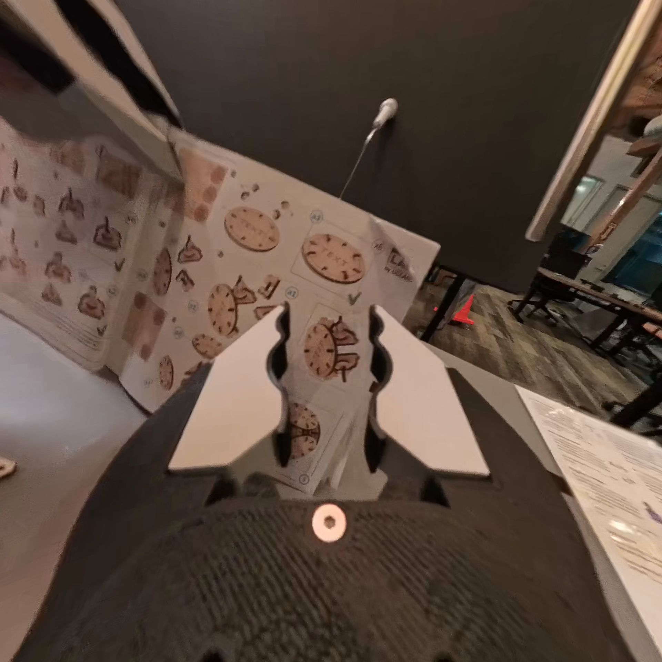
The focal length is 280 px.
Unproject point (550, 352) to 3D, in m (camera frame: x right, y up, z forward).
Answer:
(2.354, -0.227, 2.975)

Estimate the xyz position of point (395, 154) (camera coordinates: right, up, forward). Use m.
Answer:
(0.043, 0.118, 0.186)

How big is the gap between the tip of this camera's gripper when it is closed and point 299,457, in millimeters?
96

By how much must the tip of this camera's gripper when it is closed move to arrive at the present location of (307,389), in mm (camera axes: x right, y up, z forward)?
(-14, -50, 14)

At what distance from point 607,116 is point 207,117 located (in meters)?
0.26

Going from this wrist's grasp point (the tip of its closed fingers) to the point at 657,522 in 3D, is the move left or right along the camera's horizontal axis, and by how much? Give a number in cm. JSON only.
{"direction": "right", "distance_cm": 29.7}

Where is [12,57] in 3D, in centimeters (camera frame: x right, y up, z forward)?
(-11.9, 10.3, 10.4)

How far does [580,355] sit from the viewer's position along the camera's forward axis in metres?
3.20

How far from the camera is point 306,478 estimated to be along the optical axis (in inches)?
6.76

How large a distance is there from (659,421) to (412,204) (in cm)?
299.5

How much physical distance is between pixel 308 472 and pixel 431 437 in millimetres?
125

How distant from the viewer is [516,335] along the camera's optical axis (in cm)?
309.1

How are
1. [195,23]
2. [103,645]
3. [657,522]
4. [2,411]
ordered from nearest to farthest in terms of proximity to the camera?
[103,645] < [2,411] < [195,23] < [657,522]

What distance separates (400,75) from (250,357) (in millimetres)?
210

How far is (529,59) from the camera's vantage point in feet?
0.56

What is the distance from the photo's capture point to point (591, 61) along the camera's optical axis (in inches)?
6.59

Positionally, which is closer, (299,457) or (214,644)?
(214,644)

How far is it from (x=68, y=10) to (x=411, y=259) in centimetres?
20.2

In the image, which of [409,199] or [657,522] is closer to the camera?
[409,199]

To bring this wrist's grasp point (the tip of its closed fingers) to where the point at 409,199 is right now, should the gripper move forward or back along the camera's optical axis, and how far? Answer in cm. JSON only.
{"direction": "forward", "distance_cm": 3.4}

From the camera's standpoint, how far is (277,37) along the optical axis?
0.19m

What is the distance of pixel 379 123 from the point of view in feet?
0.57

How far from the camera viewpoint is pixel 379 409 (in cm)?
7.7

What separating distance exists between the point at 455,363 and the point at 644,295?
6.72 m

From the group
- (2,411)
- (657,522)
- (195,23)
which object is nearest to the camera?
(2,411)

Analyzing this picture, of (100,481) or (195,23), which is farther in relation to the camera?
(195,23)

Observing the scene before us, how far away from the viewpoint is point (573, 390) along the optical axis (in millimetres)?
2286
